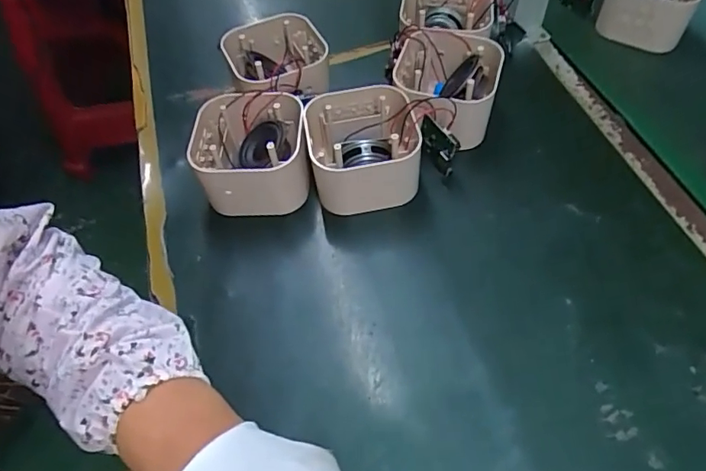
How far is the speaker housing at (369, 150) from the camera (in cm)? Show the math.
Edges: (362, 87), (362, 214)
Physical span ≈ 10.8 cm
Span in the image = 214 - 87 = 127 px
Focal length ≈ 520 px
Depth = focal length · physical span / span in the image = 520 · 10.8 / 127 = 44.2 cm
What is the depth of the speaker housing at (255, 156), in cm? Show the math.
Edges: (246, 92), (246, 217)
Physical span ≈ 10.6 cm
Span in the image = 217 - 92 = 125 px
Depth = focal length · physical span / span in the image = 520 · 10.6 / 125 = 44.1 cm
